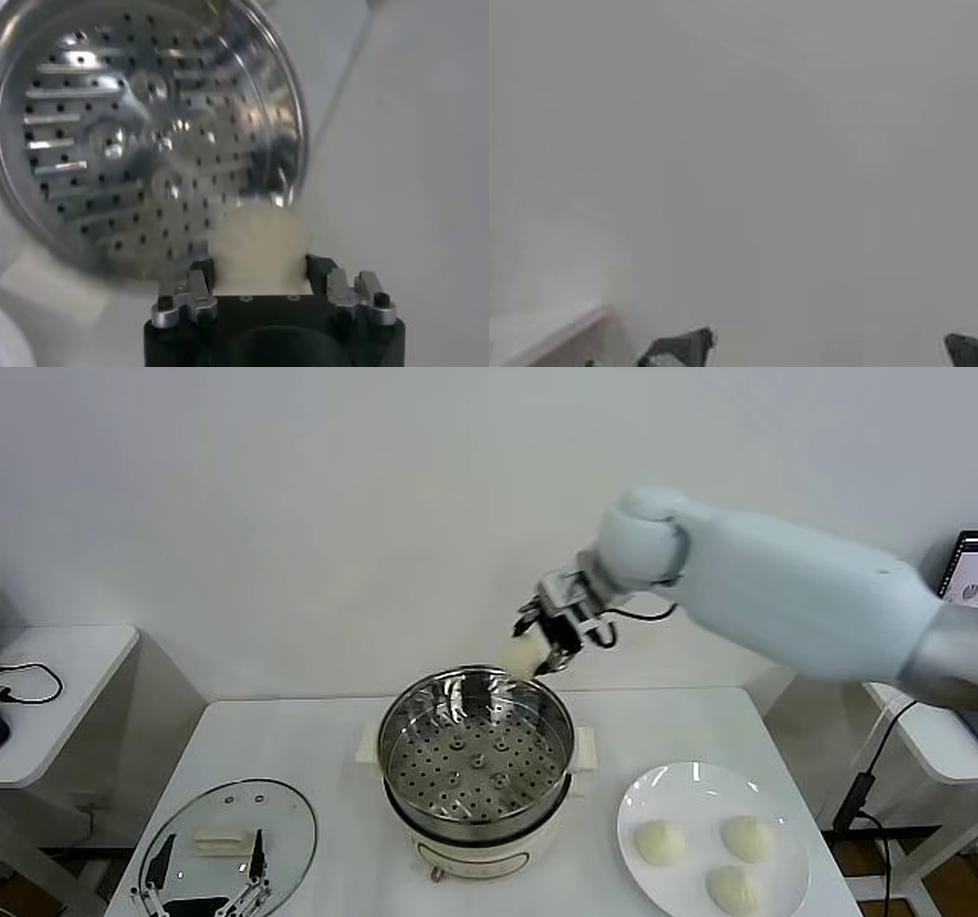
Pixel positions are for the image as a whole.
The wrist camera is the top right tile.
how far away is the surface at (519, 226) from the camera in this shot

81.9 cm.

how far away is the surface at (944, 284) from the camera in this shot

65.6 cm.

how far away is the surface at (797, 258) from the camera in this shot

70.8 cm.

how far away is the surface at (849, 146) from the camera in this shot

67.5 cm.

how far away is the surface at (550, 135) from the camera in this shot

79.3 cm.

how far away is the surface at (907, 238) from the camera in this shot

66.4 cm.

